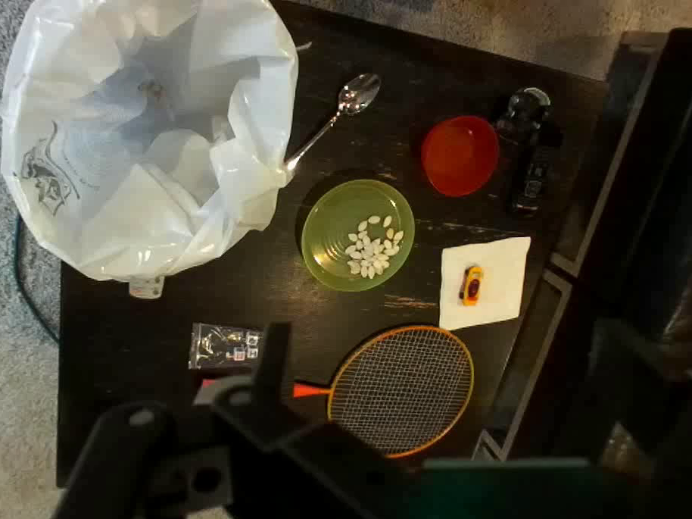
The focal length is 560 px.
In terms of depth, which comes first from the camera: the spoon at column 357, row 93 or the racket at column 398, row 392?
Going with the spoon.

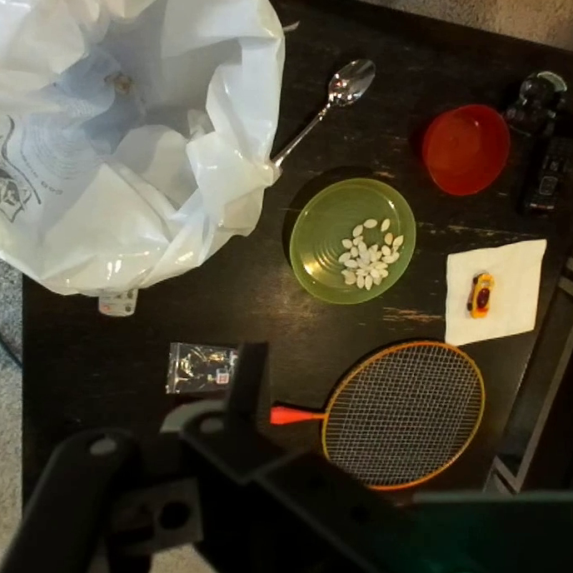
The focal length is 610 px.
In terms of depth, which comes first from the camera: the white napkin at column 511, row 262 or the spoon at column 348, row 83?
Going with the spoon.

